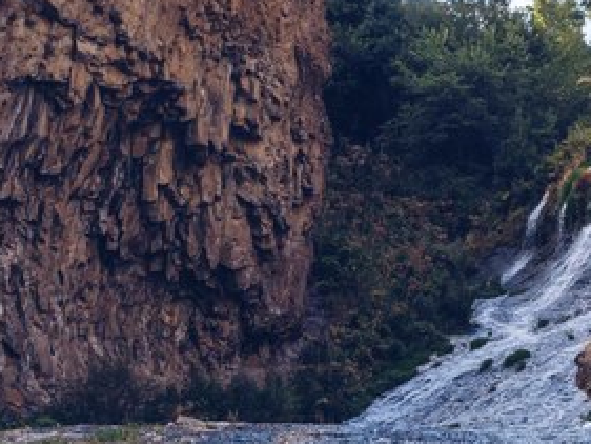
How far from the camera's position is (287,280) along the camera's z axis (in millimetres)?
24400

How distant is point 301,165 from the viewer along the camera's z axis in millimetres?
25692

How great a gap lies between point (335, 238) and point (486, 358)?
6.81 metres

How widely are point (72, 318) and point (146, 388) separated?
5.93 feet

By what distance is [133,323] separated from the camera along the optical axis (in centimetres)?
2104

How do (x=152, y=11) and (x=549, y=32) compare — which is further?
(x=549, y=32)

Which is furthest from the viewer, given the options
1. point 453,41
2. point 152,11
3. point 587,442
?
point 453,41

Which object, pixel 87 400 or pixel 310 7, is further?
pixel 310 7

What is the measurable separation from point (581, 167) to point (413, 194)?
5311 mm

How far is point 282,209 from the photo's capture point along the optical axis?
24.4m

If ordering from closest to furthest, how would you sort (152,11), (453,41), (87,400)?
(87,400) → (152,11) → (453,41)

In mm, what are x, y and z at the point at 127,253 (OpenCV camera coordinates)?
(-3240, 622, 20876)

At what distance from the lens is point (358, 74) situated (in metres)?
34.4

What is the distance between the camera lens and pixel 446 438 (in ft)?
40.8

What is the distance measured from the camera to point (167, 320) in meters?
21.8

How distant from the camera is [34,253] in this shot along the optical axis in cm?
1854

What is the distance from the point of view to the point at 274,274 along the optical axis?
945 inches

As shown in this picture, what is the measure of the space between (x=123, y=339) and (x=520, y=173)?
53.4ft

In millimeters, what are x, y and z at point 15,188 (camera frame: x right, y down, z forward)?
(-4612, -548, 18092)

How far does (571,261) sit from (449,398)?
24.0ft

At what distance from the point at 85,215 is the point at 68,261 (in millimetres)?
1046

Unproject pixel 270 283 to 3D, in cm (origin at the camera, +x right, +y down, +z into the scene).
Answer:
(-55, 138, 2380)

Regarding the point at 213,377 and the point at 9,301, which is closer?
the point at 9,301
